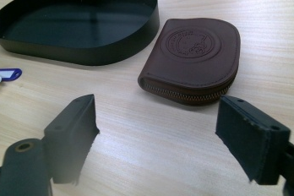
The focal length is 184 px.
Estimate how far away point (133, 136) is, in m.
0.17
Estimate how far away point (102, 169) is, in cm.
15.4
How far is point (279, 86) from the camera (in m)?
0.17
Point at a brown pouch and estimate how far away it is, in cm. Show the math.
Position in the image: (193, 60)
Opposite edges: (154, 45), (236, 74)
Size in the image = sqrt((236 - 154)^2 + (74 - 45)^2) = 87 px
Physical size ≈ 8.6 cm
Distance from the camera = focal length * physical size / size in the image = 184 * 8.6 / 87 = 18.2 cm
